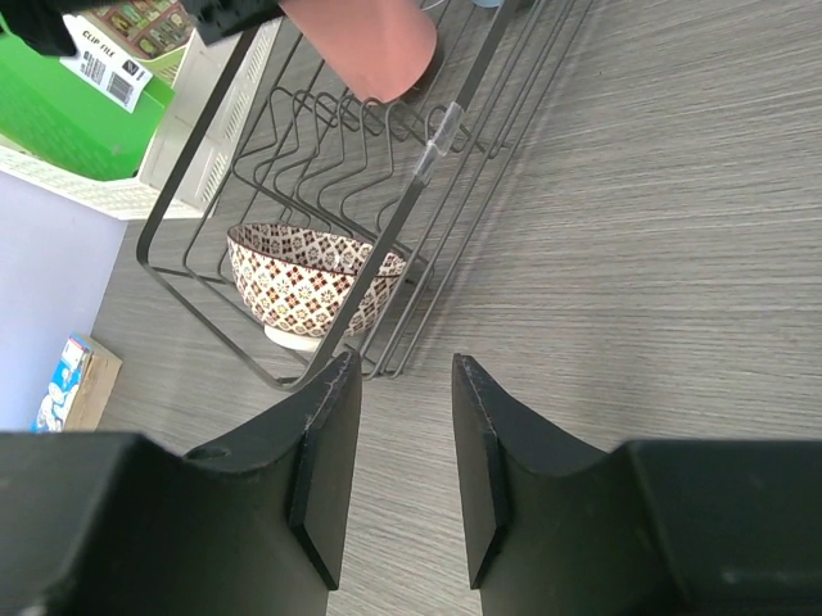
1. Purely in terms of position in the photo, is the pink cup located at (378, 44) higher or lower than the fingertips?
Higher
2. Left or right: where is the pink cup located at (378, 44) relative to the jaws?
Left
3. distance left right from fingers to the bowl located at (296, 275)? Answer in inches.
Left 2.3 inches
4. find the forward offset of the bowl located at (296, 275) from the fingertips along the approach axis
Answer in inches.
3.9 inches
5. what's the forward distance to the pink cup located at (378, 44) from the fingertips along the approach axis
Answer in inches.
11.8 inches
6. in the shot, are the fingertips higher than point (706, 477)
Yes
